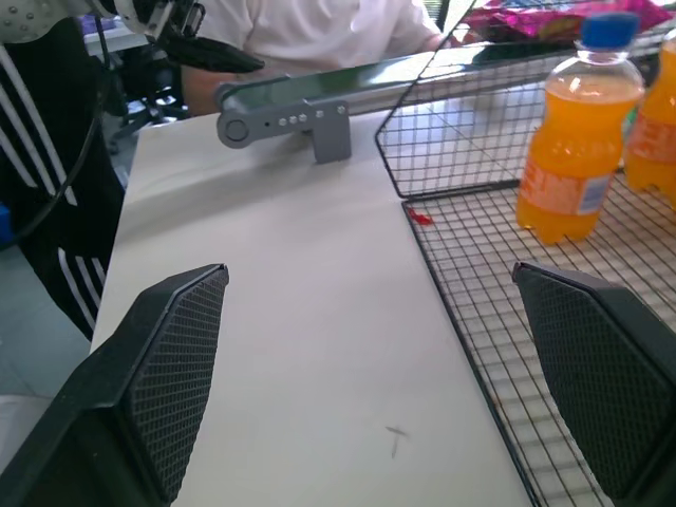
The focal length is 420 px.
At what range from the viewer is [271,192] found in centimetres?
45.2

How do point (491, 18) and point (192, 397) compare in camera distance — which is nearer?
point (192, 397)

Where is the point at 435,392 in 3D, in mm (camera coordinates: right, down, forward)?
(63, 85, 254)

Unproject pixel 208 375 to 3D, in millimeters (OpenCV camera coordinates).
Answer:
(-25, 25, 86)

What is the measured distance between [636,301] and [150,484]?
8.6 centimetres

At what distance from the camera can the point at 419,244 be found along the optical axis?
0.362m

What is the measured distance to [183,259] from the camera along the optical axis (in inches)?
14.86

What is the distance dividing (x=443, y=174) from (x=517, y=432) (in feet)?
0.954

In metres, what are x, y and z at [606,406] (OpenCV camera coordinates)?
(0.046, 0.026, 0.069)

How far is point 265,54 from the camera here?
75.7 centimetres

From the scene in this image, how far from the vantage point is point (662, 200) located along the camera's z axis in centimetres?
37.5

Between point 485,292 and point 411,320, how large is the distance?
64mm

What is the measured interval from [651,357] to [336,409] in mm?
211

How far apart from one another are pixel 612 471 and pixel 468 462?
0.172m

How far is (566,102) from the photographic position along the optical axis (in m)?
0.290

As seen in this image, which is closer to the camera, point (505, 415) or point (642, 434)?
point (642, 434)

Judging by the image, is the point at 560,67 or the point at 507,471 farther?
the point at 560,67

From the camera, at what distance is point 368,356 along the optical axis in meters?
0.279

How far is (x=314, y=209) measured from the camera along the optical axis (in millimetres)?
420

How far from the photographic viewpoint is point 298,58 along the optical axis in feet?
2.526

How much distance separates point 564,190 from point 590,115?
0.060 meters

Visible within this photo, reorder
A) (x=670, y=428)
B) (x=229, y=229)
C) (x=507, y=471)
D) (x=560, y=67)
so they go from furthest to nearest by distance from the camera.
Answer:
1. (x=229, y=229)
2. (x=560, y=67)
3. (x=507, y=471)
4. (x=670, y=428)

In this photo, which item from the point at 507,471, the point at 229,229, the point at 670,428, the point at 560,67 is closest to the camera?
the point at 670,428
